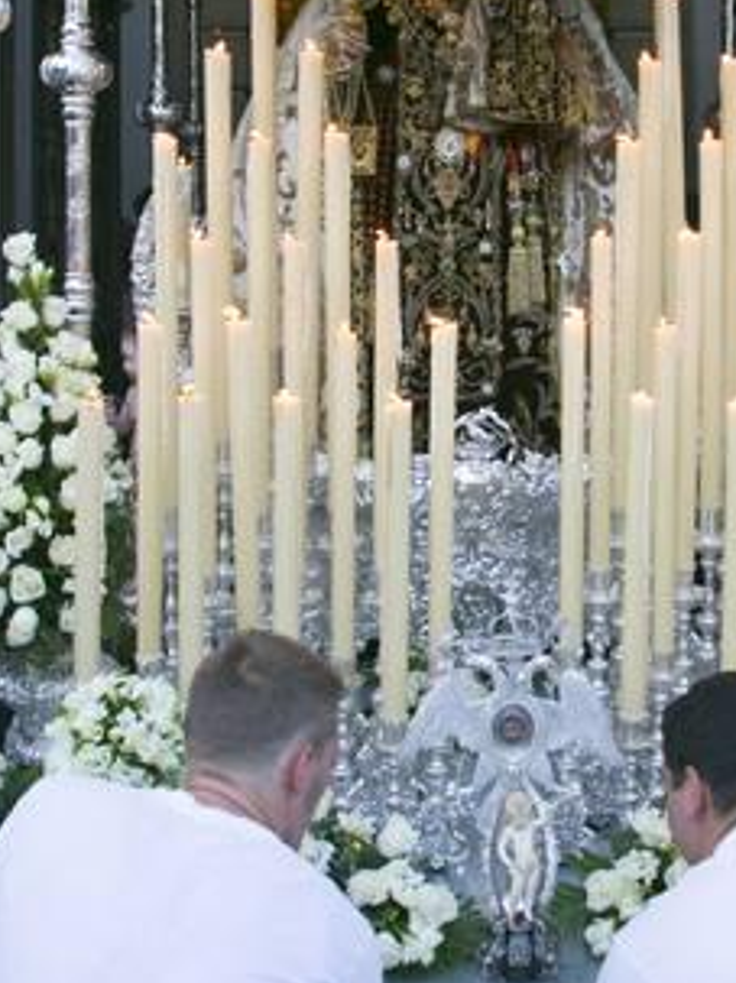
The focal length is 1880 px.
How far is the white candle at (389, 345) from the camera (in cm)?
312.7
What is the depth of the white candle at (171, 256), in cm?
313.9
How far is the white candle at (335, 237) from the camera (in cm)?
326.0
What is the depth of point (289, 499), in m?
3.020
